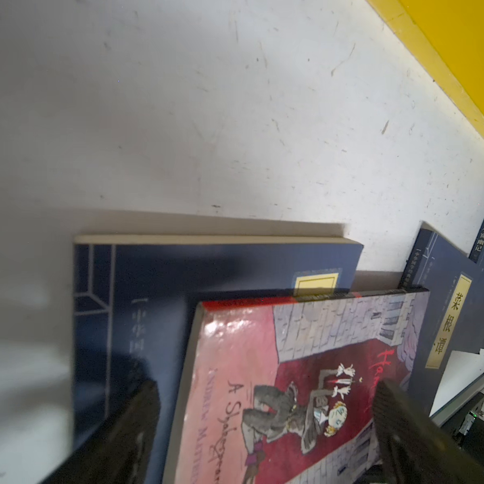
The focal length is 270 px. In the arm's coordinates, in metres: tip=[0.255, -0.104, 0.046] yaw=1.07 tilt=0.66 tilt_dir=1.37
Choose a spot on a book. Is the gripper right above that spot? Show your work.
Book: at (141, 278)
Spot straight below the gripper: (231, 357)
Offset right in the image ≈ -0.029 m
Offset up in the image ≈ 0.039 m
Image right, in the arm's axes = (cos(yaw), sin(yaw)) = (cos(1.07), sin(1.07)) = (0.480, 0.877)
Image up, in the arm's axes = (-sin(yaw), cos(yaw)) = (-0.877, 0.480)
Move = offset right × image right + offset up × image up = -0.029 × (0.480, 0.877) + 0.039 × (-0.877, 0.480) = (-0.048, -0.007) m
Target = tip + move = (0.255, -0.104) + (-0.048, -0.007) = (0.207, -0.111) m
Length of the move = √((-0.048)² + (-0.007)²) = 0.049 m
Lined up (within 0.02 m)? 0.049 ≥ 0.02, so no
